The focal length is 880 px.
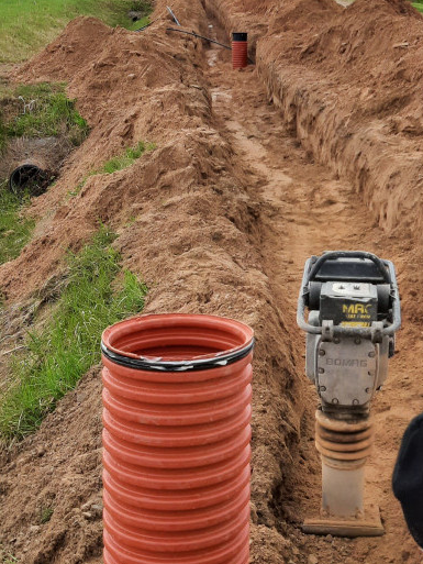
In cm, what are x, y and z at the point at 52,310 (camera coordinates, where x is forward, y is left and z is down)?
(687, 120, 21)

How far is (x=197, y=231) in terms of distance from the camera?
6.90 m

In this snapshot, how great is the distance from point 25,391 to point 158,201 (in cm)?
289

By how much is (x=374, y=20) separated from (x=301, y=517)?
11500mm

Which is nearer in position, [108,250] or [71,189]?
[108,250]

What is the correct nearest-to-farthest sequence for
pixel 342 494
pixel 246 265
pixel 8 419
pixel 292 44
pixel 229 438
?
pixel 229 438 < pixel 342 494 < pixel 8 419 < pixel 246 265 < pixel 292 44

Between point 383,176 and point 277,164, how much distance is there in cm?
331

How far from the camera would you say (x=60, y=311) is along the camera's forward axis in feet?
21.7

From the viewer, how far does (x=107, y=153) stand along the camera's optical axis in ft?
35.3

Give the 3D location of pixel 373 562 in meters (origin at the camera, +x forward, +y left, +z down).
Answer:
(4.29, -0.78, 1.34)

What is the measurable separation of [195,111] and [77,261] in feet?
17.4

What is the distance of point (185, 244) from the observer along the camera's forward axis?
677 cm

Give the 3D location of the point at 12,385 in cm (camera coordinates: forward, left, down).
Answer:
(600, 130, 67)

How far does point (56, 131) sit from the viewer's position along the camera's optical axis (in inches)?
523

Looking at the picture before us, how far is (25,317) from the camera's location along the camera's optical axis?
288 inches

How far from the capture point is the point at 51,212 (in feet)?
34.6

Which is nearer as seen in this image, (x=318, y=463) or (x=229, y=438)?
(x=229, y=438)

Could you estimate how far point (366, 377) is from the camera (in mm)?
3919

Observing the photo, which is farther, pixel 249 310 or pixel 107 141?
pixel 107 141

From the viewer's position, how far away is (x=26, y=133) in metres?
13.2

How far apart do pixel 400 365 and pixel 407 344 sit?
0.30m

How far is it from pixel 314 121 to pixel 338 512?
337 inches

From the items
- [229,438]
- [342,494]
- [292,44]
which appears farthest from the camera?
[292,44]
